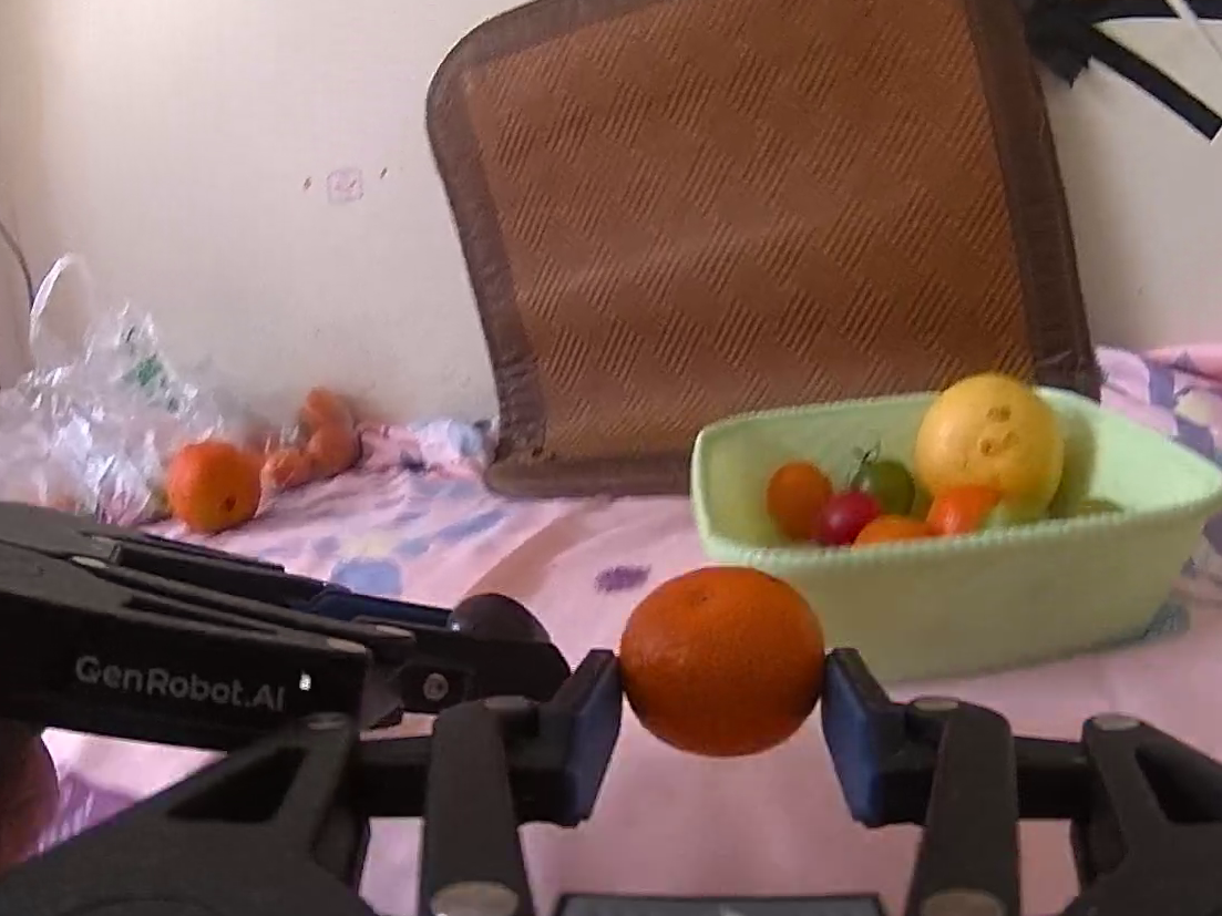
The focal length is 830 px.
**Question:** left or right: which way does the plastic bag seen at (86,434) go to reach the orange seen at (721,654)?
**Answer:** right

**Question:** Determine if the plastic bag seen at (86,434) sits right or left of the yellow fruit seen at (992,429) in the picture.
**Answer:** left

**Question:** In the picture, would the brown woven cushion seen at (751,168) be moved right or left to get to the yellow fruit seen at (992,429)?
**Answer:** right

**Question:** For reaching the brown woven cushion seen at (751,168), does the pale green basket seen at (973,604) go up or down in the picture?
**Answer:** up

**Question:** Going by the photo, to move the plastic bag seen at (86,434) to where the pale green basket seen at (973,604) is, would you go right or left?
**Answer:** right

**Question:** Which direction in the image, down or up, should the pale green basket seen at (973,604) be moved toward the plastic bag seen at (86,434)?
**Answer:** up

